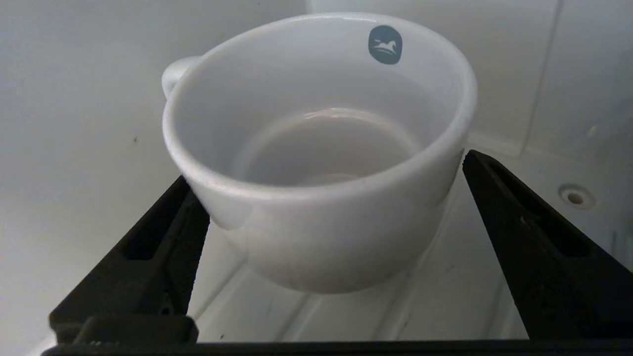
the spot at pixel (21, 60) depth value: 4.7 in
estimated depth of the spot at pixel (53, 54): 5.0 in
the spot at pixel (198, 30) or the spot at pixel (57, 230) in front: the spot at pixel (57, 230)
